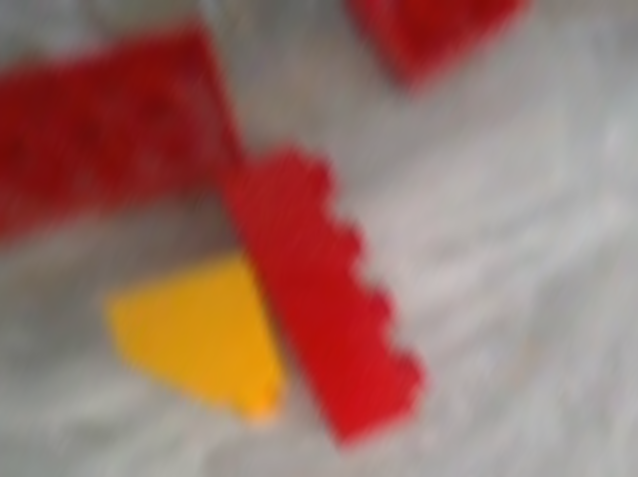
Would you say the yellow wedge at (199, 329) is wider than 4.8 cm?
no
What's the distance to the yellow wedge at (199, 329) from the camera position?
20.4 cm
